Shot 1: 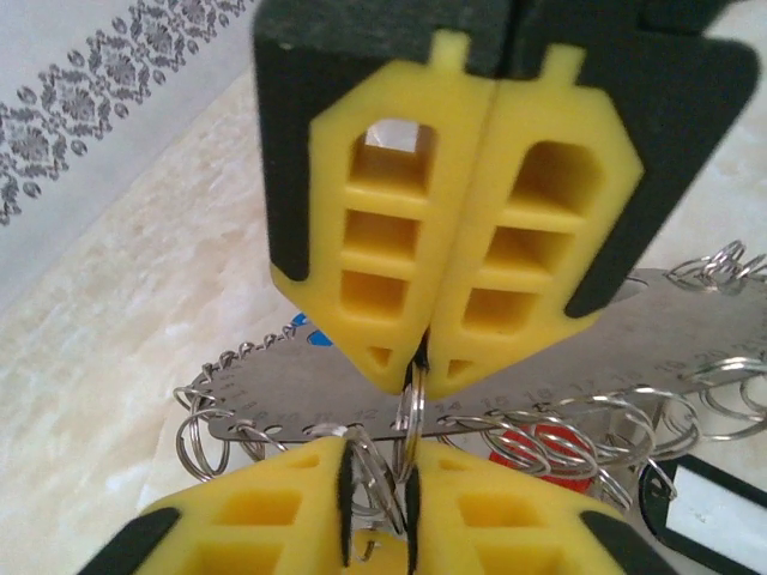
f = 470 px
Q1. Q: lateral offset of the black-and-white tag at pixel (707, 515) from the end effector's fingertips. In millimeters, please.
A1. My estimate is 85 mm right.

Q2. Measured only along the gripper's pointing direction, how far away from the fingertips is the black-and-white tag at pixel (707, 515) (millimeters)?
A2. 14 mm in the pointing direction.

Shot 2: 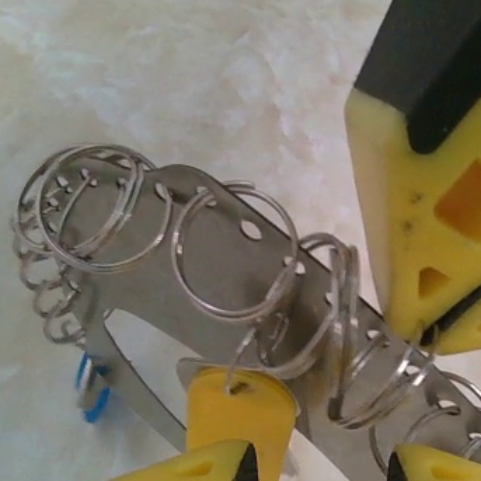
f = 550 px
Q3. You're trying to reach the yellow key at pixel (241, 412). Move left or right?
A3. Left, judging by the image.

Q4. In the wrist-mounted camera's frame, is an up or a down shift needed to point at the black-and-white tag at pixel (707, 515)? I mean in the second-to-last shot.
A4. I'd say down.

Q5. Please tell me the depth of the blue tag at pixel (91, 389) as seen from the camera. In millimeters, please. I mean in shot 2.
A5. 211 mm.

